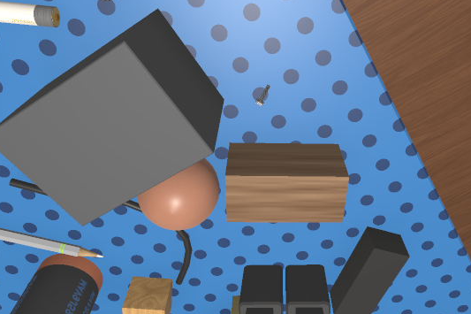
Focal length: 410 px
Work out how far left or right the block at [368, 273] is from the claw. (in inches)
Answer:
Right by 3.3 inches
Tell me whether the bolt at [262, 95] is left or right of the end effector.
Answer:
Left
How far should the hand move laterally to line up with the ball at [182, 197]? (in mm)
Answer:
Left by 75 millimetres
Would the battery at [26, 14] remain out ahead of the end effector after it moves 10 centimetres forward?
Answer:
Yep
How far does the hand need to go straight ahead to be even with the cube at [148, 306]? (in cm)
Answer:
Around 23.3 centimetres
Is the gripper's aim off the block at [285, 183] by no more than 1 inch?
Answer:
Nope
